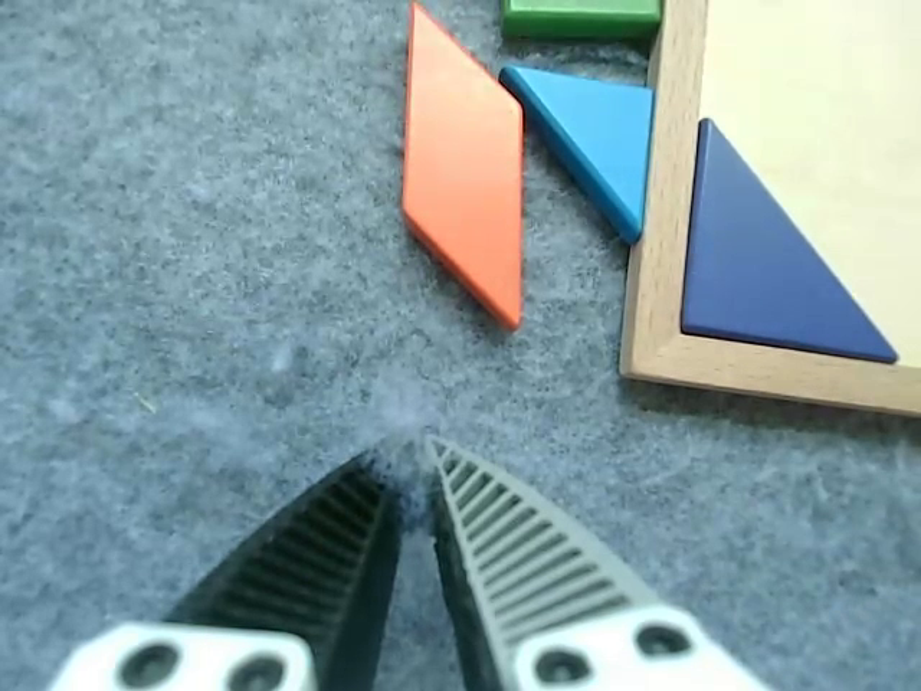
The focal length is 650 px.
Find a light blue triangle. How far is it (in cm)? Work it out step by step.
Pixel: (593, 123)
Edges: (562, 161), (647, 90)
Size in pixels = sqrt((647 - 562)**2 + (161 - 90)**2) = 111 px
Physical size ~ 2.4 cm
Depth = focal length * physical size / size in pixels = 650 * 2.4 / 111 = 14.1 cm
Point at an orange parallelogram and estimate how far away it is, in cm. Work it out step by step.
Pixel: (462, 159)
Edges: (405, 166), (521, 166)
Size in pixels = 521 - 405 = 116 px
Physical size ~ 2.4 cm
Depth = focal length * physical size / size in pixels = 650 * 2.4 / 116 = 13.4 cm
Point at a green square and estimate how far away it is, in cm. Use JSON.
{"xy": [523, 25], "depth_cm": 14.6}
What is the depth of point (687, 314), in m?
0.133
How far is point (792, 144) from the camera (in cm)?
14.7
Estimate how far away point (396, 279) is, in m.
0.141
